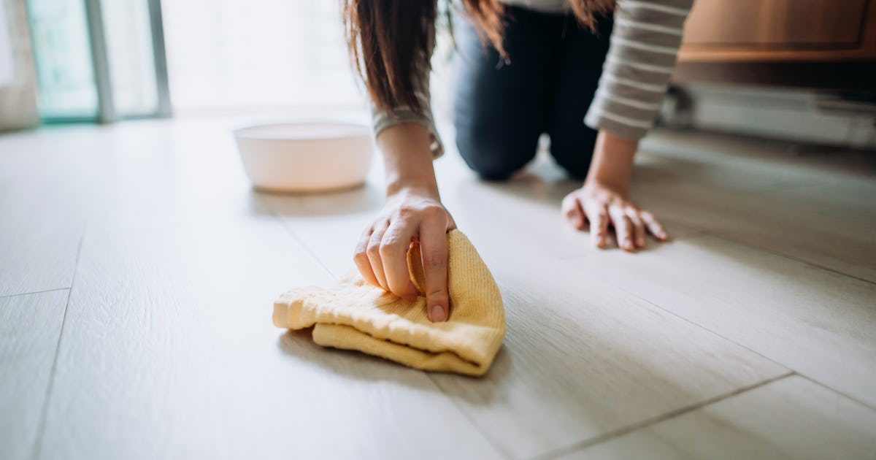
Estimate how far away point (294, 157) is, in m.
1.09
